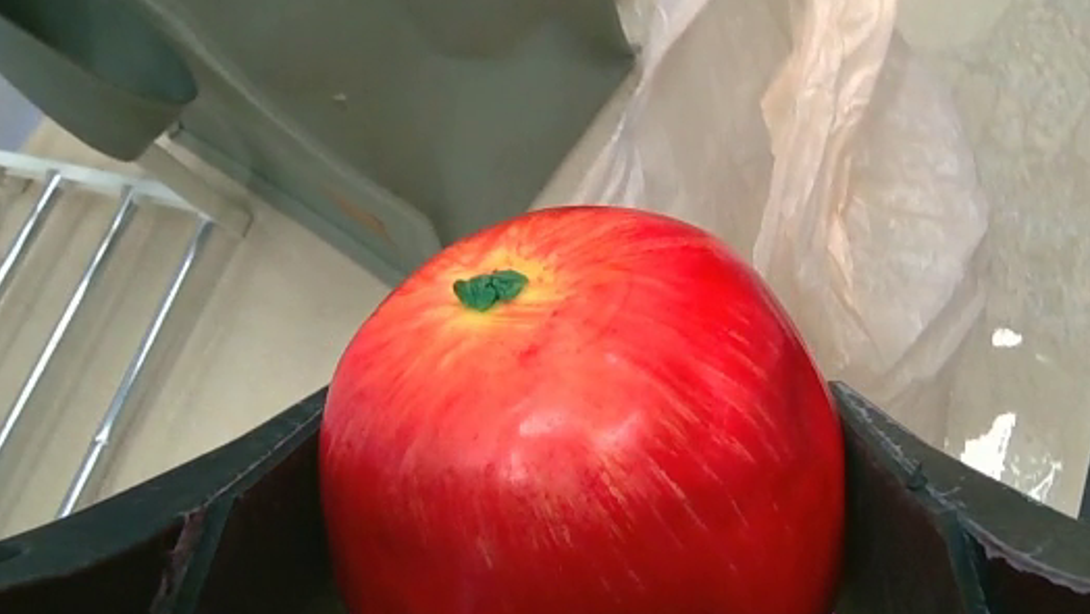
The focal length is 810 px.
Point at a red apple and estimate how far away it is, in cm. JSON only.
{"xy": [585, 471], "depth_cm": 9.2}
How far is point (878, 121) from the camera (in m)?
0.216
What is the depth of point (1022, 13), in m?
0.520
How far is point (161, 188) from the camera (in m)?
0.493
